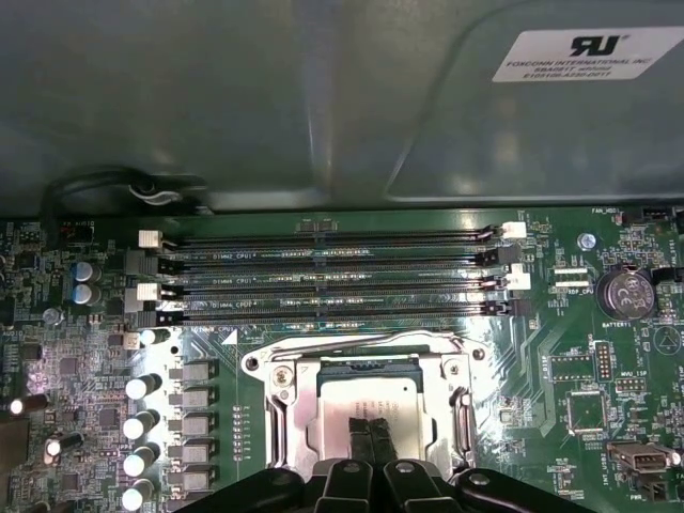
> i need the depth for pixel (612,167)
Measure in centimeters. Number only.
14.5
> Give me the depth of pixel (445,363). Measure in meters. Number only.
0.171
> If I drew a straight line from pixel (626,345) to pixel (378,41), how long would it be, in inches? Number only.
6.9
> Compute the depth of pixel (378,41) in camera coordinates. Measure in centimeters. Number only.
7.5
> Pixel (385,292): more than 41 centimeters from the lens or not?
nope
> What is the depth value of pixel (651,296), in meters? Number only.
0.178
